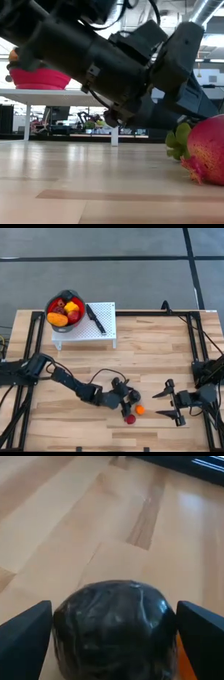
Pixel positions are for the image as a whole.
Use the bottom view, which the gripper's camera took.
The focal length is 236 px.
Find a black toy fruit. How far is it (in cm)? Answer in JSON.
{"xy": [114, 633], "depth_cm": 9.0}
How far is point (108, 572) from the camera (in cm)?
19.1
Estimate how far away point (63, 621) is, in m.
0.098
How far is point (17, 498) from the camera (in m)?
0.237
